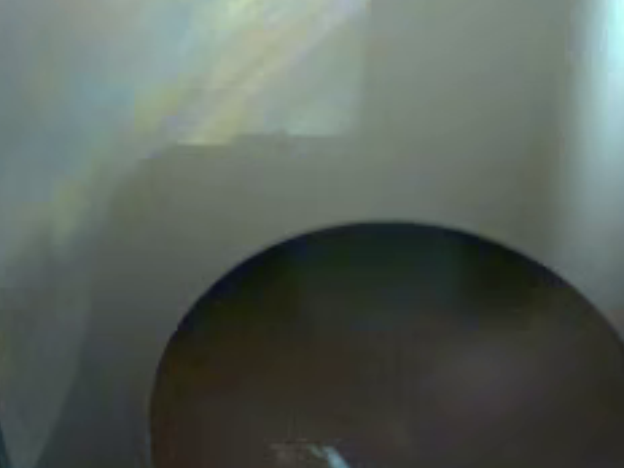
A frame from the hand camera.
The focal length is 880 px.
For this image, determine the depth of pixel [200, 313]. Use centimeters. Tell me briefly.
Answer: Maybe 8.1 cm.
If I'm looking through this camera, how far away is pixel [372, 127]? Use centimeters. Tell me briefly.
Answer: Around 7.2 cm.
What's the camera's distance to pixel [17, 399]? Use centimeters. Tell me briefly.
Answer: Depth: 8.7 cm.
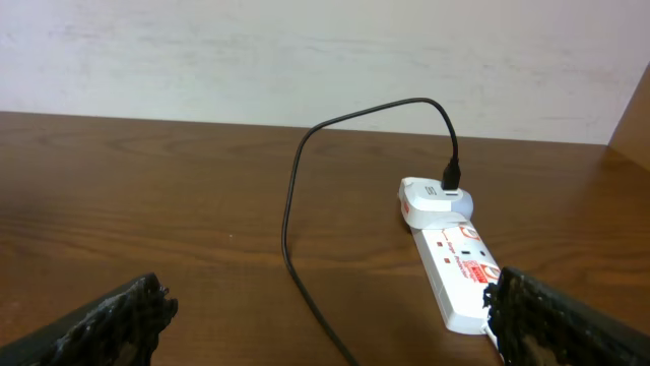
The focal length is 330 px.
For this image, determine the depth of pixel [470, 42]. Use centimeters. Tell me briefly.
Answer: Maybe 53.7 cm.
If I'm looking through this camera, how far away is pixel [59, 68]? Use centimeters. Tell me briefly.
Answer: Around 55.9 cm.
What's the camera's distance to pixel [307, 351]? Use centimeters. Tell me briefly.
Answer: Depth: 24.5 cm.
